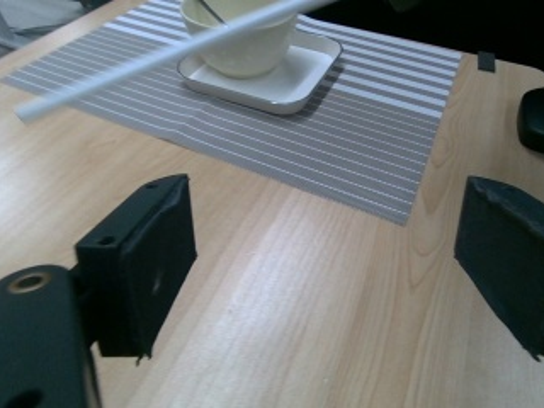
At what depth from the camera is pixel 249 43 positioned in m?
0.353

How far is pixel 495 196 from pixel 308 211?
203 mm

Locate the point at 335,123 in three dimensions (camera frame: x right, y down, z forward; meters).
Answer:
(0.063, -0.079, 0.358)

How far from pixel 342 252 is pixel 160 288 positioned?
19.1 cm

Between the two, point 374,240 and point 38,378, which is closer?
point 38,378

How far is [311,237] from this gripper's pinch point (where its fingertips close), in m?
0.164

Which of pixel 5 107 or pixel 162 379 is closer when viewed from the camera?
pixel 162 379

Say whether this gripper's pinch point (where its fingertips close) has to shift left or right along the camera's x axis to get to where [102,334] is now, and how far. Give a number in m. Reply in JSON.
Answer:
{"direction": "left", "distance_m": 0.054}

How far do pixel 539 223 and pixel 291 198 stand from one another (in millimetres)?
227

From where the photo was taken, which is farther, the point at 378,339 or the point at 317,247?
the point at 317,247

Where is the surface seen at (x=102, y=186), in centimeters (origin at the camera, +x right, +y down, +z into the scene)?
(-13.6, -1.4, 31.1)

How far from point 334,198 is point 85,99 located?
27.6cm

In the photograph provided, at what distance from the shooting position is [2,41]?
1.642 meters

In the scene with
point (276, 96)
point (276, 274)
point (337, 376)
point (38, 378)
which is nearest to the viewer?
point (38, 378)

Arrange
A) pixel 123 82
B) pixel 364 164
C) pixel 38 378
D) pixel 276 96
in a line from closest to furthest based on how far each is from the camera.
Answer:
pixel 38 378 < pixel 364 164 < pixel 276 96 < pixel 123 82

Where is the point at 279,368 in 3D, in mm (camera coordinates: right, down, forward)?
(5, 95, 214)

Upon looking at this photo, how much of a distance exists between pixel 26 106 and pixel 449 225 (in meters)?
0.410

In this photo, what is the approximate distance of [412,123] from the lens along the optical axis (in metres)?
0.356

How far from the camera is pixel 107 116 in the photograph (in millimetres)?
371

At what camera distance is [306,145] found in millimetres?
338

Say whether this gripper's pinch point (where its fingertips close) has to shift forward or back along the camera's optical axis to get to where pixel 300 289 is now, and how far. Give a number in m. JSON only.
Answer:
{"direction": "forward", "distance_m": 0.135}

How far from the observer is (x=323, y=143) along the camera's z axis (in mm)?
339

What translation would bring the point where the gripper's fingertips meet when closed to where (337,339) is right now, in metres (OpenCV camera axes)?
(0.021, 0.081, 0.113)

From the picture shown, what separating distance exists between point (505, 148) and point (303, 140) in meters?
0.192

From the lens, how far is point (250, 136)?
0.347 meters

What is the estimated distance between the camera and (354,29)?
488 mm

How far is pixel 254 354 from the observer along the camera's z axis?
219 millimetres
